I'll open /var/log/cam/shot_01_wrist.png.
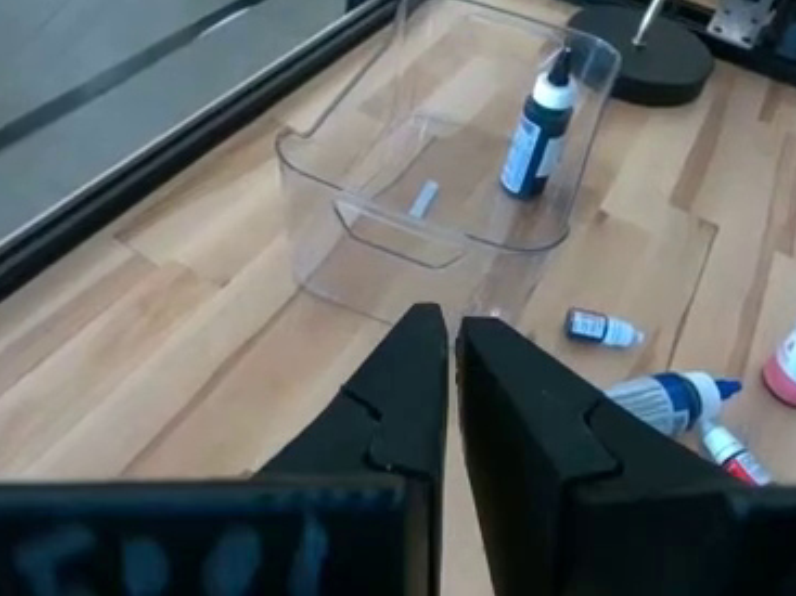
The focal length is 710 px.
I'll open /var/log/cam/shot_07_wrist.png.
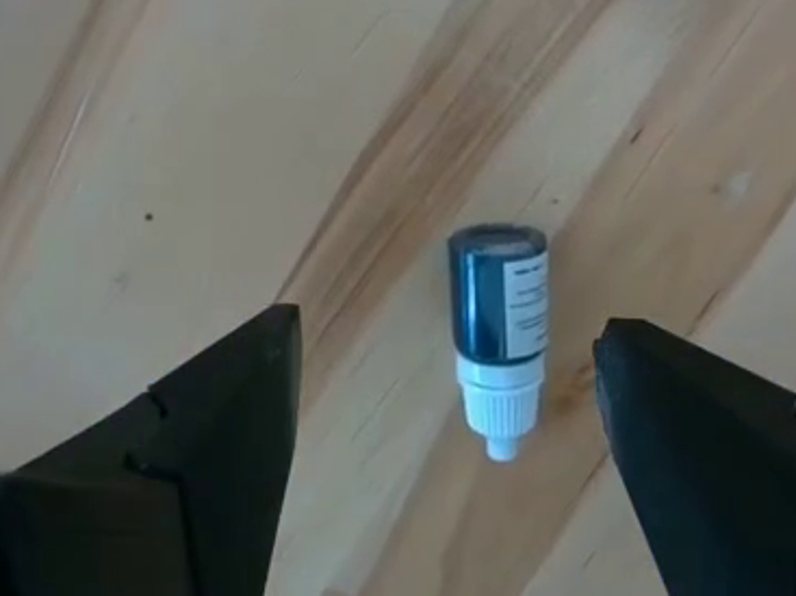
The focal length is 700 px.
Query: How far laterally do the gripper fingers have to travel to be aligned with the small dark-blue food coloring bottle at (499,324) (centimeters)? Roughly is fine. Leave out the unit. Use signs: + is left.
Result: -1
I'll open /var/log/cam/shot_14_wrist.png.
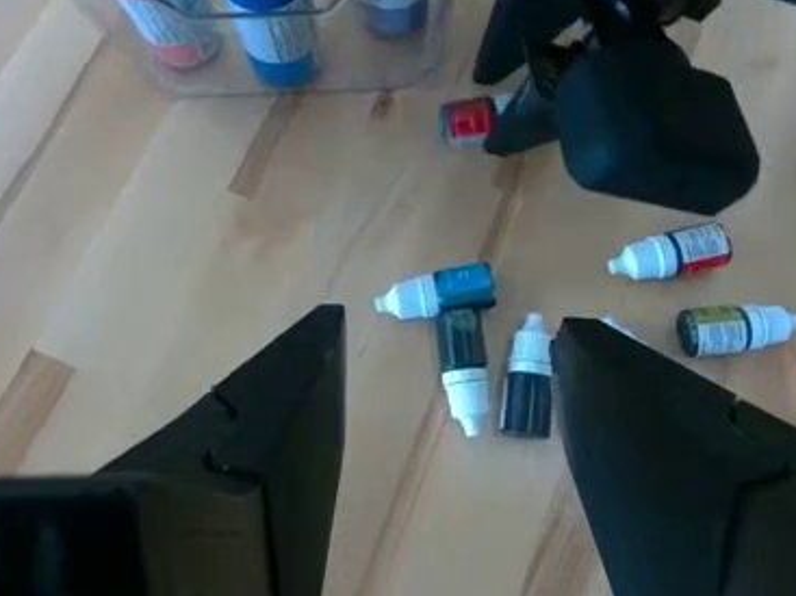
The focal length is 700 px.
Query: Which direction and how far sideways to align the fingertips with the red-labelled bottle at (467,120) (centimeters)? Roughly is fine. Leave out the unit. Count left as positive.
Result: -2
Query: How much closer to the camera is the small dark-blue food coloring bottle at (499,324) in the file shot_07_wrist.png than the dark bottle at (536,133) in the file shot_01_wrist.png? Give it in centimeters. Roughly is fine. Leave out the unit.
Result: 37
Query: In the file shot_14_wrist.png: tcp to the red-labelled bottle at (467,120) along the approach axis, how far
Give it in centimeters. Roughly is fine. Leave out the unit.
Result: 22
